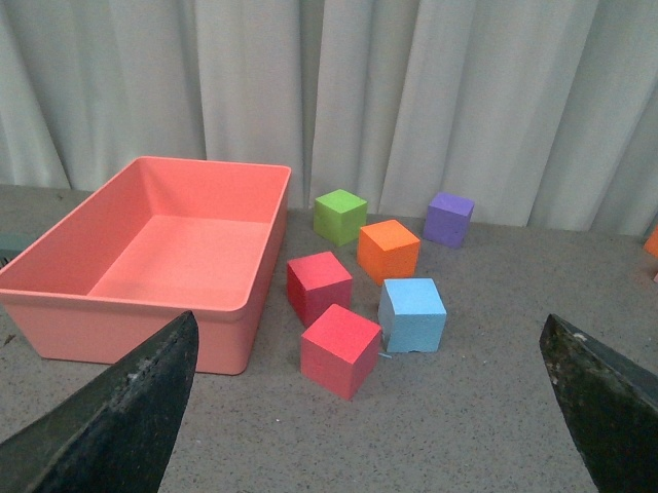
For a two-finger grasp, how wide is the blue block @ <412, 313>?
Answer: 0.078 metres
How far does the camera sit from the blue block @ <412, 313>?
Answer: 0.432 metres
